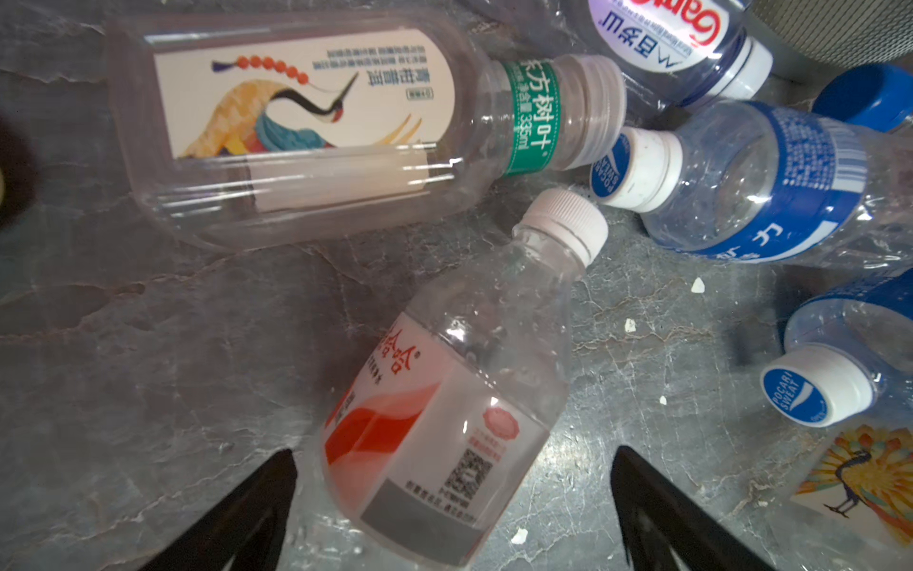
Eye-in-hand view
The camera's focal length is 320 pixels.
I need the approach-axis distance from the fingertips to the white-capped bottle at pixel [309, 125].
3.7 centimetres.
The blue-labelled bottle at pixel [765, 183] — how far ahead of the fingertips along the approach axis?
5.7 centimetres.
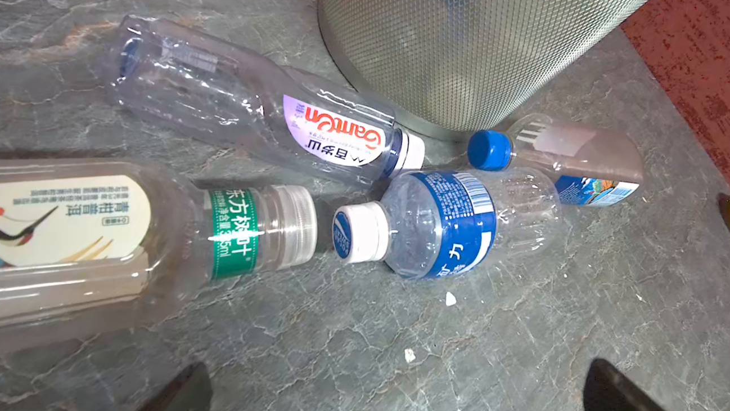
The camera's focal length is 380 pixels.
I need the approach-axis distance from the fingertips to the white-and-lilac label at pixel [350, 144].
14.7 centimetres.
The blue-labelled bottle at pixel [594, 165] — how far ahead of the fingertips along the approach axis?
22.7 centimetres.
